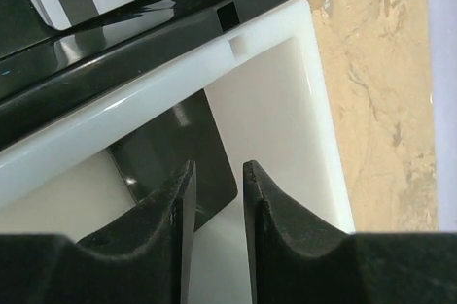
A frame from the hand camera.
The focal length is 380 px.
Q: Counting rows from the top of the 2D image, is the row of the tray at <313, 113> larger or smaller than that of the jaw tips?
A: smaller
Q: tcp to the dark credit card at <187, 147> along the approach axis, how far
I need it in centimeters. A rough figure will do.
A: 3 cm
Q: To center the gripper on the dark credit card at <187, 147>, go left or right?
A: left
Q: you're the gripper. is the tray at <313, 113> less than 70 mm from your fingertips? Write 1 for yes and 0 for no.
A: 1
